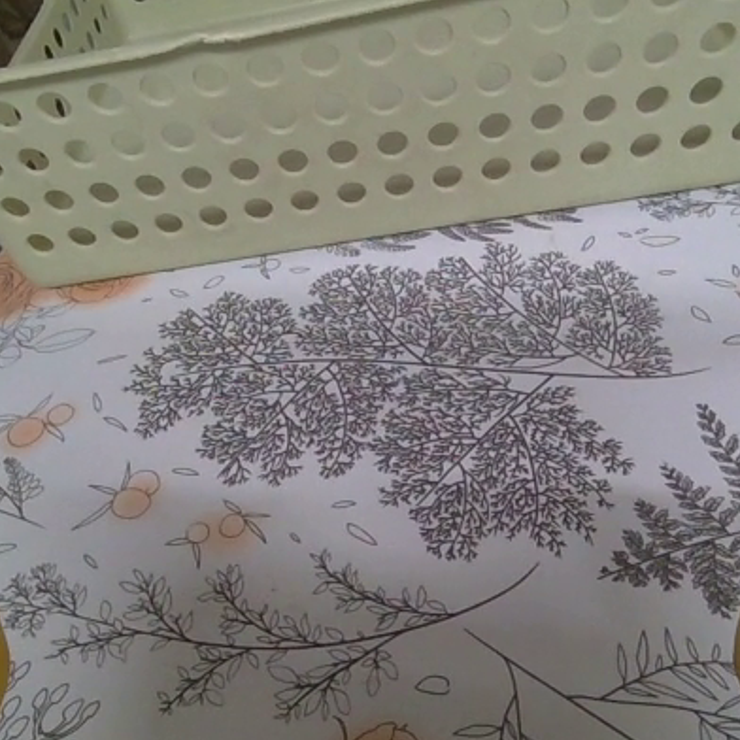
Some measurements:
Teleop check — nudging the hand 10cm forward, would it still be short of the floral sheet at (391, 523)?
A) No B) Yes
A
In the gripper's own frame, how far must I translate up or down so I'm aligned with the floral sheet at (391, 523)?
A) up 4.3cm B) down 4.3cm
B
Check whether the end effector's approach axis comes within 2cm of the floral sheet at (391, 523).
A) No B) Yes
A
